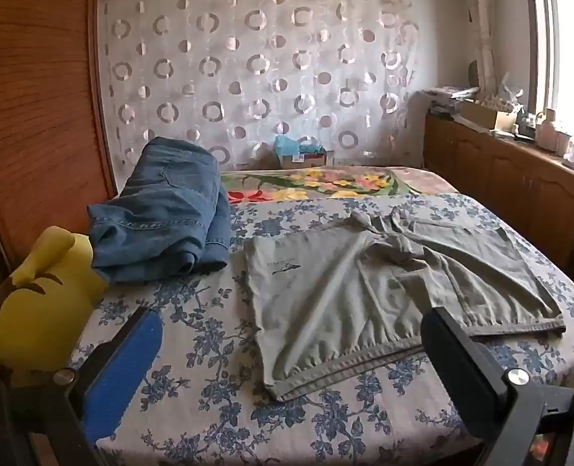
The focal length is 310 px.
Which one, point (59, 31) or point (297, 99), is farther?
point (297, 99)

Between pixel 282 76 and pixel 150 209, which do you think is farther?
pixel 282 76

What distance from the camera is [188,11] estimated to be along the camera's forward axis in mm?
1551

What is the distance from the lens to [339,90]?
1908 mm

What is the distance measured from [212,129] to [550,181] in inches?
78.52

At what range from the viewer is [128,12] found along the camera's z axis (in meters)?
1.482

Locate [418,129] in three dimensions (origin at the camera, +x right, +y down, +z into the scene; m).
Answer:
(0.962, -0.752, 2.059)

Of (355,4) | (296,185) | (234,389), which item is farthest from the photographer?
(355,4)

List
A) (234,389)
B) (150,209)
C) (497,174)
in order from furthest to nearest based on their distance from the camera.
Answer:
(497,174) → (150,209) → (234,389)

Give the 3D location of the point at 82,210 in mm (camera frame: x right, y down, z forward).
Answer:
(-720, -75, 929)

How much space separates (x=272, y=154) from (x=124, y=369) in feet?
6.839

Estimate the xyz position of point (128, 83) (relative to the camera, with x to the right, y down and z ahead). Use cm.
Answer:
(-106.6, -99.7, 173.1)

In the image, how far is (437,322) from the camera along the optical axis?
0.092m

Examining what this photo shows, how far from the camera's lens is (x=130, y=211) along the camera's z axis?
1.167 ft

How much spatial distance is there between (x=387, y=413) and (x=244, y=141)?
6.547ft

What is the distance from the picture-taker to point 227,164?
6.828ft

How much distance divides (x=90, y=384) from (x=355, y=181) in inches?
53.15

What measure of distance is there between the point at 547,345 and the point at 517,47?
2.065 metres

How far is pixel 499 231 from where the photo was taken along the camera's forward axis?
0.444m

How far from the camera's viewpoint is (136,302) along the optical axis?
336mm

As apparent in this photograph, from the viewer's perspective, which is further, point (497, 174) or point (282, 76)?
point (282, 76)

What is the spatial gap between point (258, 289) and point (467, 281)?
257 millimetres

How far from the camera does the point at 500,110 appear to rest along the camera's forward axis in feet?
4.704
